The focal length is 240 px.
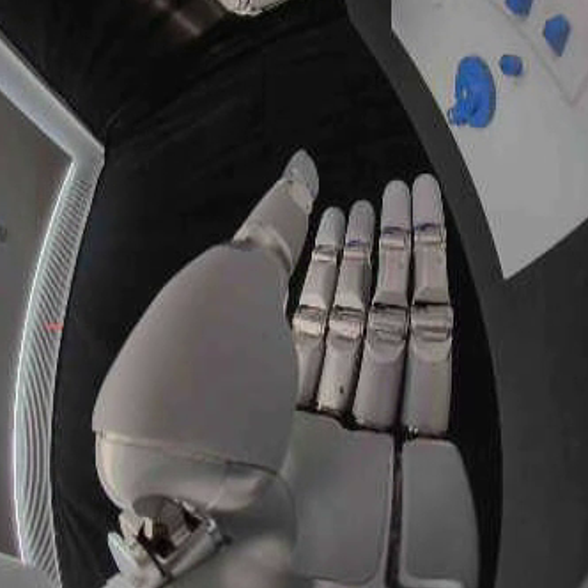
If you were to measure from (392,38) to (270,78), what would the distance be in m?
0.655

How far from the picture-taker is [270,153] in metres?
0.762

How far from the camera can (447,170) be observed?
306 mm

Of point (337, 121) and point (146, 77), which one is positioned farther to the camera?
point (146, 77)

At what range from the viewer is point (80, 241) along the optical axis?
46.28 inches

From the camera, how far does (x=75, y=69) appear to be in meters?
0.795

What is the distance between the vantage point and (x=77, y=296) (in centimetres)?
108.4

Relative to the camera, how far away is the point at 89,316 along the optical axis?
39.13 inches

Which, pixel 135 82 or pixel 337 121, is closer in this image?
pixel 337 121

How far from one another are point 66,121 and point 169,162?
1025mm

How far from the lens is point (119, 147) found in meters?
1.204

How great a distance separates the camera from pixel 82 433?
90.9 centimetres

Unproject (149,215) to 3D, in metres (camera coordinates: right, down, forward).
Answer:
(-0.646, -0.282, 0.930)

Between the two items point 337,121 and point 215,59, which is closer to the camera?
point 337,121

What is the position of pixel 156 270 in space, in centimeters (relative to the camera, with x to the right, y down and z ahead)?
(-54.3, -7.2, 85.2)

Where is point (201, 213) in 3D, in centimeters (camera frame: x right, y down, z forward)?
(-33.9, -23.7, 81.7)

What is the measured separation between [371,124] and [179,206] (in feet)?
2.448

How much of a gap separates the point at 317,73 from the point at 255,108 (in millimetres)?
267

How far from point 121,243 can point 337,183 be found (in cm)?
102.7

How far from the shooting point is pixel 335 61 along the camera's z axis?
742mm

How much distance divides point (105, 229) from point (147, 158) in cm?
41.5
